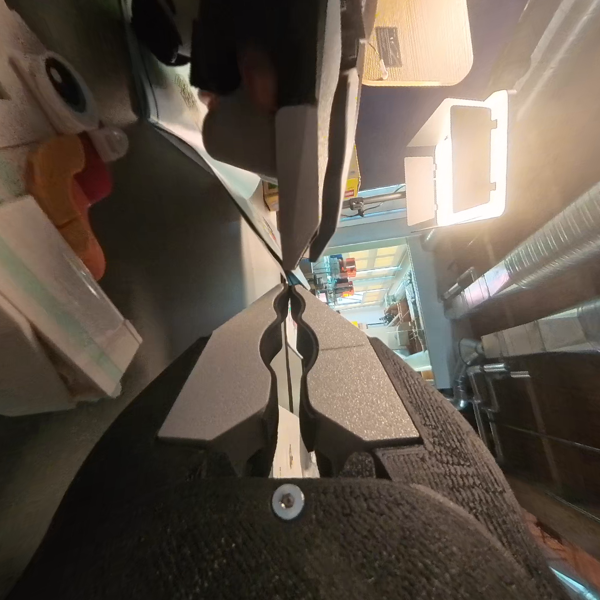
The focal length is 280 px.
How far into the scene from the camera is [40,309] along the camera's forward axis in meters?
0.050

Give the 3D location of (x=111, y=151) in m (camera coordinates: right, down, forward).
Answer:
(-0.058, -0.045, 0.085)

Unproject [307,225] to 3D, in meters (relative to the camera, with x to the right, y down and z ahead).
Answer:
(0.003, -0.032, 0.121)

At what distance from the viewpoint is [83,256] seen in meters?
0.068

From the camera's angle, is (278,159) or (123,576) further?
(278,159)

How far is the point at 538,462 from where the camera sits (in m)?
3.767

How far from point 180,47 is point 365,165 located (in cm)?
224.6

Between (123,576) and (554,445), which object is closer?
(123,576)

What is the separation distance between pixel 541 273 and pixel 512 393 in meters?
2.145

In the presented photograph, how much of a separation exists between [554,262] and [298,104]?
3.234 meters

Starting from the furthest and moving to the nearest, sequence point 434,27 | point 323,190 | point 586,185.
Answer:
point 586,185
point 434,27
point 323,190

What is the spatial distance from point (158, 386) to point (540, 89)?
3.679 meters

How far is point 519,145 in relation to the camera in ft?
10.630

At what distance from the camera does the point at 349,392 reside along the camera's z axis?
75 millimetres

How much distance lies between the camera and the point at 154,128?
0.500 feet

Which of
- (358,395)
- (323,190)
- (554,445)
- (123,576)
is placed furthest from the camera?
(554,445)

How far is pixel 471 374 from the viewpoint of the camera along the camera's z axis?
4.335 metres

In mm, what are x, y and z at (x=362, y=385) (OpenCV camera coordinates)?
(17, 24, 78)

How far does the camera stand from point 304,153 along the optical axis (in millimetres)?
106

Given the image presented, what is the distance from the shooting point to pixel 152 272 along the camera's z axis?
0.134m

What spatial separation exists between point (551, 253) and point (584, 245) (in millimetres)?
285

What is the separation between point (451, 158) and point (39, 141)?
59.5 cm

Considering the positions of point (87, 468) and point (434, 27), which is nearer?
point (87, 468)
